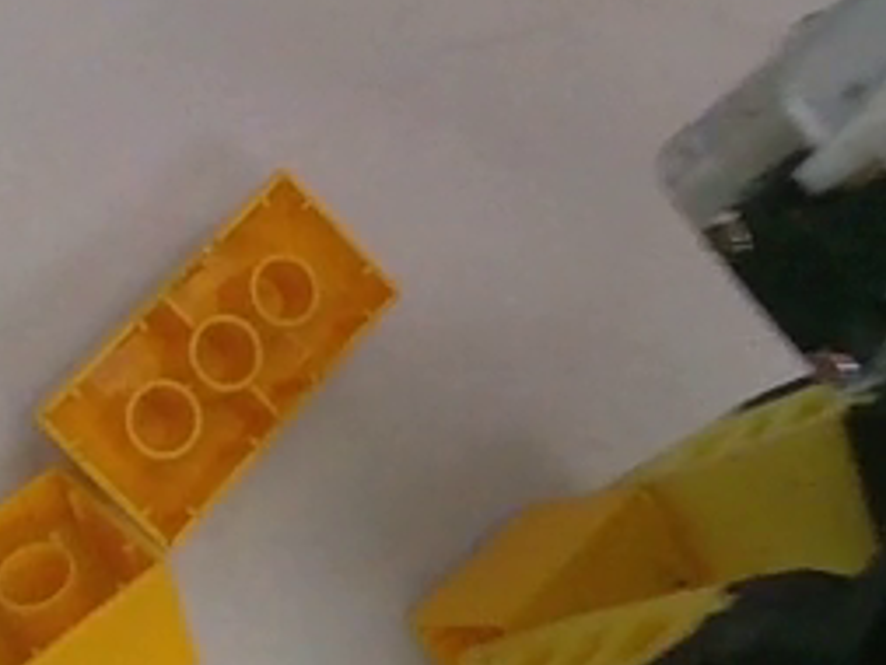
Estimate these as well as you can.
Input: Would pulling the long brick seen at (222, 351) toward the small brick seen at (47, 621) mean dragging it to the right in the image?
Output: no
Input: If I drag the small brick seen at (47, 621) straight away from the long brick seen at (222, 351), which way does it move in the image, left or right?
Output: left
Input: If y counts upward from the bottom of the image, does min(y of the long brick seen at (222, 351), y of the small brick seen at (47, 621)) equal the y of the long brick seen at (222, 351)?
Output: no
